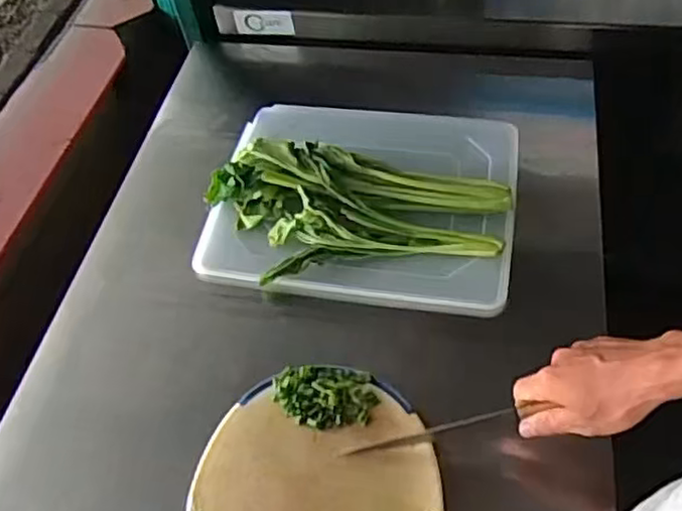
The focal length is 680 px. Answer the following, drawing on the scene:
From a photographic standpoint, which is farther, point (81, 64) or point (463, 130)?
point (81, 64)

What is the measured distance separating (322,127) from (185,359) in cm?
33.9

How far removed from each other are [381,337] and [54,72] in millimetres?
735

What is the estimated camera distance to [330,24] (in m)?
1.007

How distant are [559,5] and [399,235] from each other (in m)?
0.507

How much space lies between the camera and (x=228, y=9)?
103.0 cm

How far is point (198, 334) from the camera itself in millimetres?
760

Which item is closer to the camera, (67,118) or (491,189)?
(491,189)

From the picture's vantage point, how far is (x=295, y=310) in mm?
766

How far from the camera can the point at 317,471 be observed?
636mm

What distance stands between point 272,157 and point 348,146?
10.5 cm

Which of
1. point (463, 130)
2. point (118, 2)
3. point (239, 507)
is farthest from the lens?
point (118, 2)

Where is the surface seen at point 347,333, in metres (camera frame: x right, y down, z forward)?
(0.007, 0.083, 0.750)

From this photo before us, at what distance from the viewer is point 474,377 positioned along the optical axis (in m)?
0.728

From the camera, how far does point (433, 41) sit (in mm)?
987

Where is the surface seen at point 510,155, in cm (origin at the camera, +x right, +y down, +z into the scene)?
(21.6, -12.7, 85.8)

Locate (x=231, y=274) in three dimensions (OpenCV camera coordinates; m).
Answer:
(-0.126, 0.021, 0.792)

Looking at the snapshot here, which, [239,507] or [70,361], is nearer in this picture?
[239,507]

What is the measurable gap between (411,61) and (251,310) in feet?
1.602

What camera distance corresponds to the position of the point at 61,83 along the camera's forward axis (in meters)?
1.099

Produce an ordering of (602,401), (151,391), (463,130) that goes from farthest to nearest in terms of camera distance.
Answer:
(463,130) → (151,391) → (602,401)

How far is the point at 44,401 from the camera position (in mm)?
720

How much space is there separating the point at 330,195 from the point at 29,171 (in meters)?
0.475
